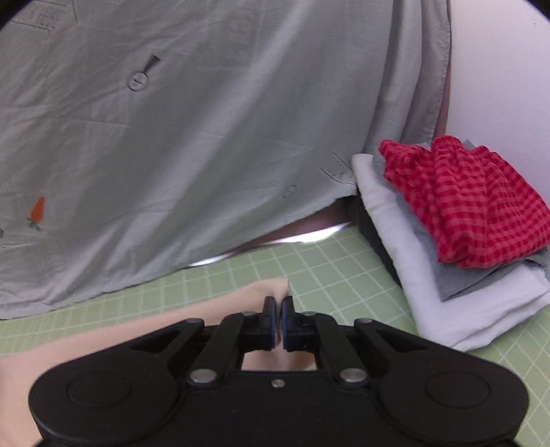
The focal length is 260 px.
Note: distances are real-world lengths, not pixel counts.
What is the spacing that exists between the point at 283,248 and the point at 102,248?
315 millimetres

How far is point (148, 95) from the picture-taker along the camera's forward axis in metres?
0.260

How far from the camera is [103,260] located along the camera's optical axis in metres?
0.358

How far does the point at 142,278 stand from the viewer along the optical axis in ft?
1.257

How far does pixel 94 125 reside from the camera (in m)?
0.251

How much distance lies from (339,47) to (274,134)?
0.570 ft

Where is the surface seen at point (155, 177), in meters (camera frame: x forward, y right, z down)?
(0.331, -0.181, -0.087)

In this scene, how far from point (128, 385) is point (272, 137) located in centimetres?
36.0

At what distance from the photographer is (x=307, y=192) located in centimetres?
42.6

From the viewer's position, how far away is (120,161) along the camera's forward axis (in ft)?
0.977

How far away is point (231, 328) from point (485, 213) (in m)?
0.277

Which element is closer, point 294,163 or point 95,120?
point 95,120

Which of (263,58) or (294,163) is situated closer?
(263,58)

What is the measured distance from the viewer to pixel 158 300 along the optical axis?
35.0 cm

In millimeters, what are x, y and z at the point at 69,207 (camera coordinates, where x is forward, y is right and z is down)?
(297, -332, -49)

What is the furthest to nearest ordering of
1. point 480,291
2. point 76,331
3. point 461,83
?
1. point 461,83
2. point 76,331
3. point 480,291

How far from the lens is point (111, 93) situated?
23.7cm
